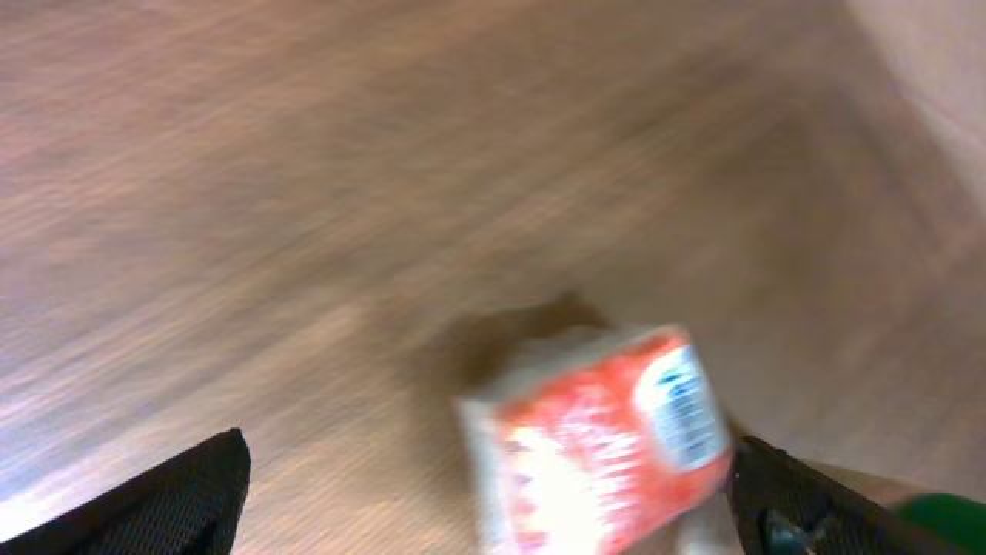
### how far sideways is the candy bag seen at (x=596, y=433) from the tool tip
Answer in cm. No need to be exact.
My estimate is 3 cm to the right.

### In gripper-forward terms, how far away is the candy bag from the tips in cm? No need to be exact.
4 cm forward.

